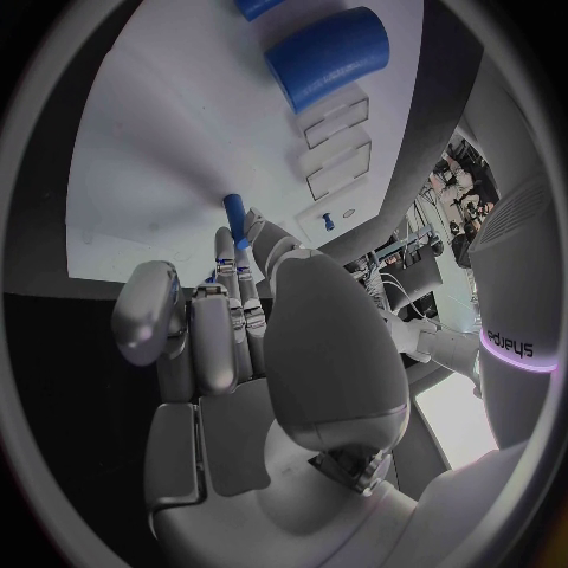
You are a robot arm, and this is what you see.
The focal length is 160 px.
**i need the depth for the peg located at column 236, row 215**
12.4 centimeters.

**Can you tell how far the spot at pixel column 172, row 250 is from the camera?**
16.6 centimeters.

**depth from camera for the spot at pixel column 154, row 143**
6.8 centimeters.

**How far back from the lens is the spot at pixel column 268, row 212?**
18.7 centimeters.

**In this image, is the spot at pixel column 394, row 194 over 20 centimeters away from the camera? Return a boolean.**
True

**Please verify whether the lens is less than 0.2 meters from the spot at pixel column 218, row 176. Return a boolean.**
True

